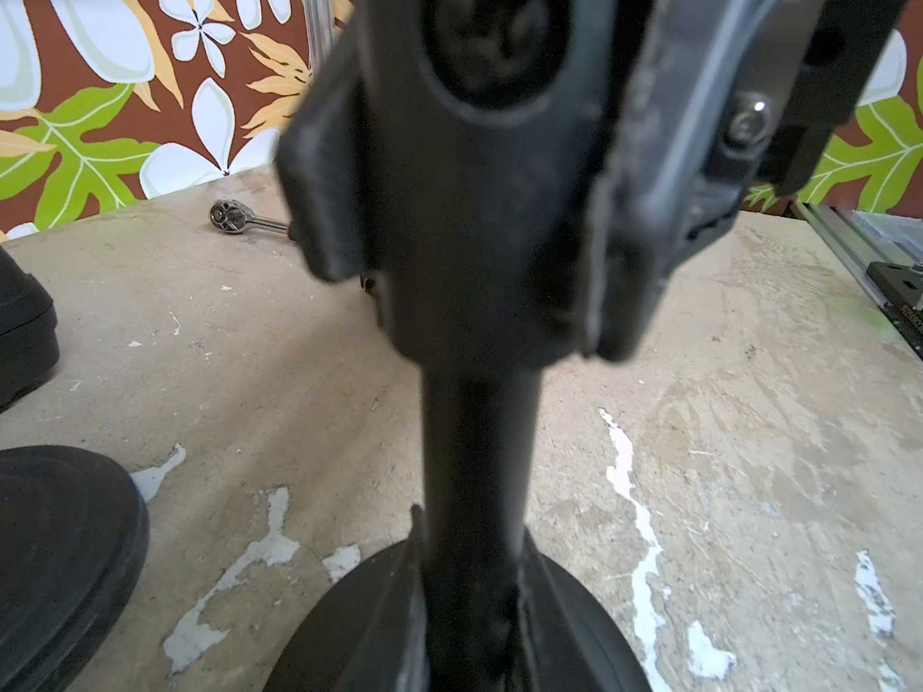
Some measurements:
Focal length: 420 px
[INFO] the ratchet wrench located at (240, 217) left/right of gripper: Left.
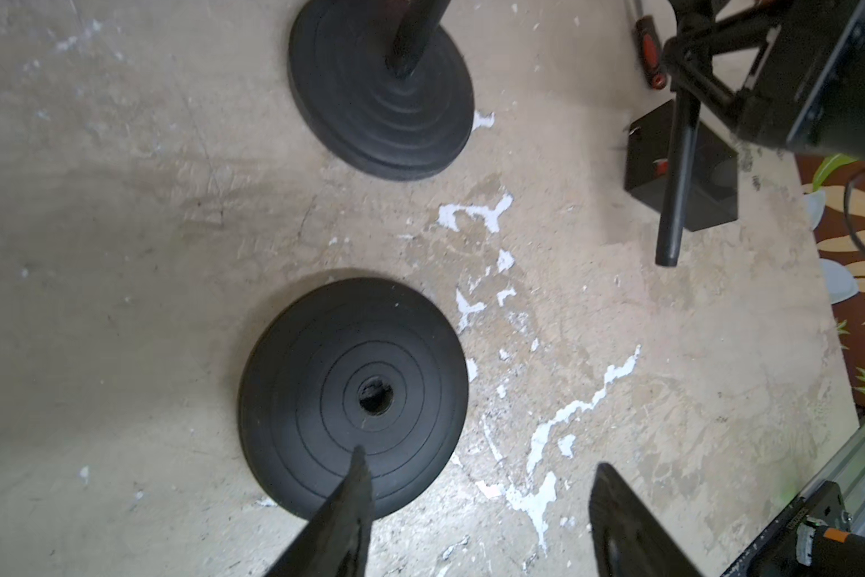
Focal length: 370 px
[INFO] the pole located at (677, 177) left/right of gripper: Right.
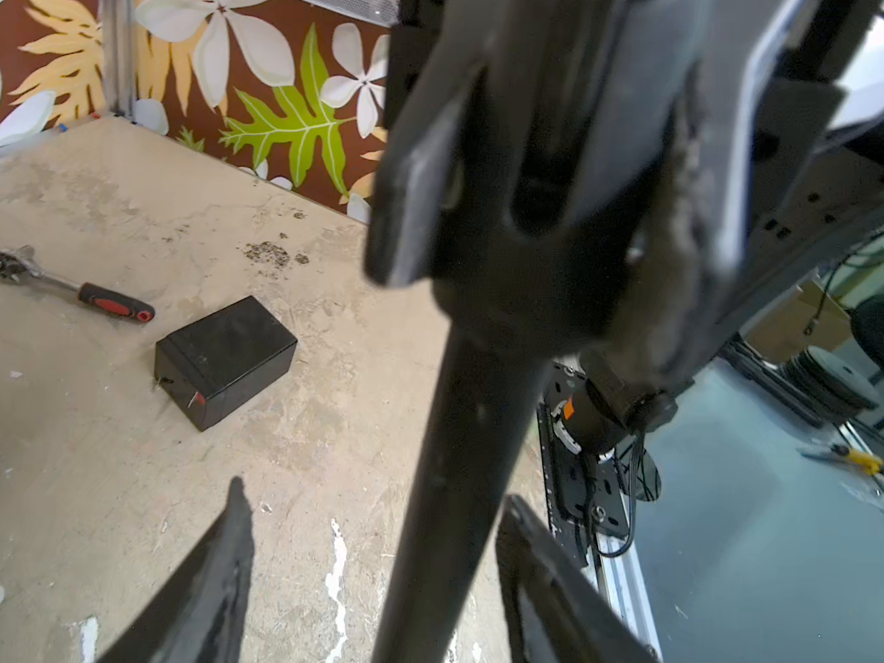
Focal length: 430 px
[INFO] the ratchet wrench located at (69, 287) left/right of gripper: Left.
